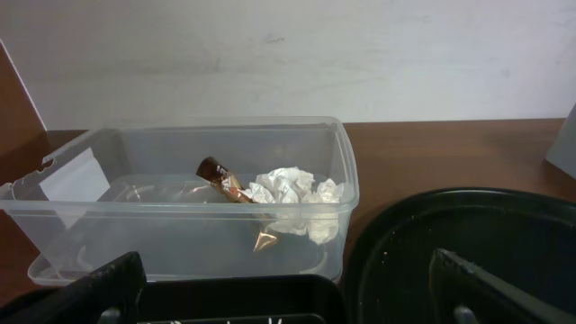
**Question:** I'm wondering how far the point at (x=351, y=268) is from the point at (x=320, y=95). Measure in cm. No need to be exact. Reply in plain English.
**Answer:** That's roughly 39 centimetres.

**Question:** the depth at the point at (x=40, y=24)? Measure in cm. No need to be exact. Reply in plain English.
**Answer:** Roughly 54 centimetres from the viewpoint.

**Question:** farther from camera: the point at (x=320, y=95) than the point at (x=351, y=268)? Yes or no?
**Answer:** Yes.

